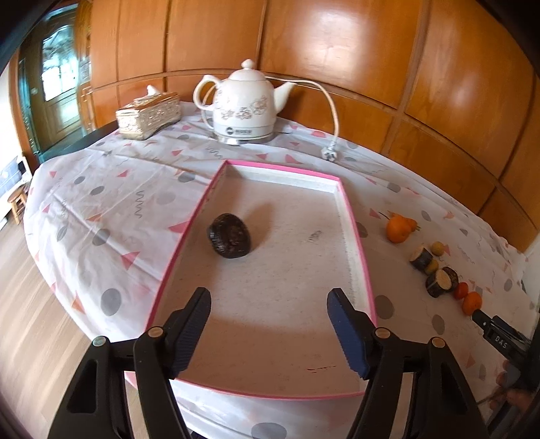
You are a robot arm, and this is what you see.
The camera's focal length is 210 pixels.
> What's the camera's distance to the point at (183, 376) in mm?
about 130 mm
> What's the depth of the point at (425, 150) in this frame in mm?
about 387 mm
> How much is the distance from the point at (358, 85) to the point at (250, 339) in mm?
about 543 mm
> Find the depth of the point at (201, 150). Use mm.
about 389 mm
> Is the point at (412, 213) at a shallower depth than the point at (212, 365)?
nope
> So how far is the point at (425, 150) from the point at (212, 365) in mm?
about 607 mm
